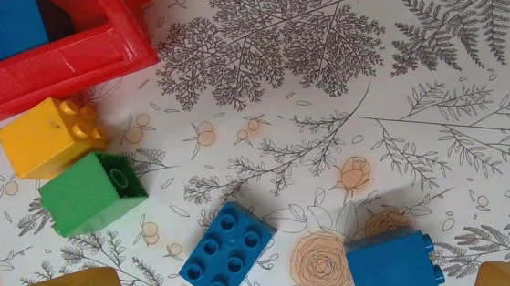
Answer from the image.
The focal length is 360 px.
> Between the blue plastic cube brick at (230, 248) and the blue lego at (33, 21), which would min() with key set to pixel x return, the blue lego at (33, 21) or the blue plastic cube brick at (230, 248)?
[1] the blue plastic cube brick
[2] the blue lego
2
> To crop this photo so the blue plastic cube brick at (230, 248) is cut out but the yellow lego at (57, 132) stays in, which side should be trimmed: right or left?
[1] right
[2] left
1
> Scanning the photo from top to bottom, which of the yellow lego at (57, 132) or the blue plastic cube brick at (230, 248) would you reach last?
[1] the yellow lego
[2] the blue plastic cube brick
2
